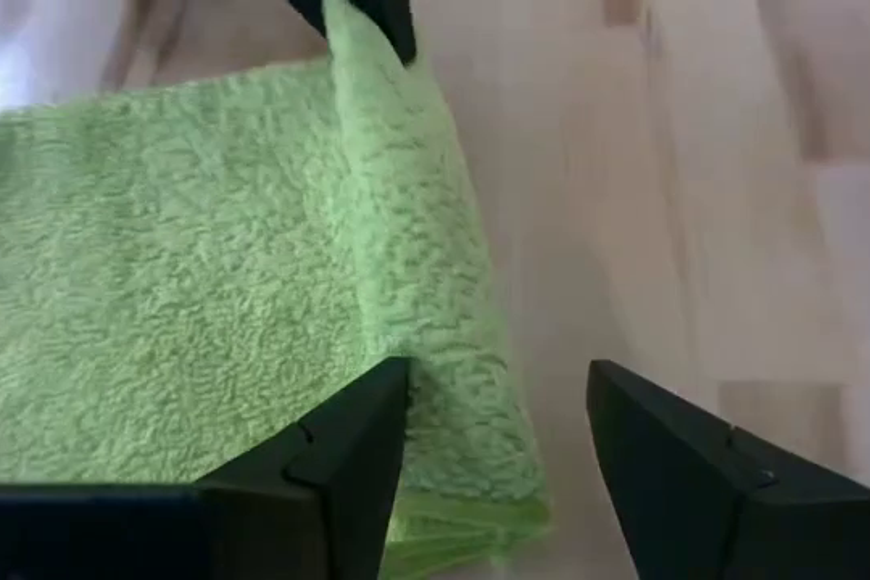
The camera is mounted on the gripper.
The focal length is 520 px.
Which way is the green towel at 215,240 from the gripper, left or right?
Left.

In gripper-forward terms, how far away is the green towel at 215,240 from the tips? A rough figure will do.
5 centimetres.

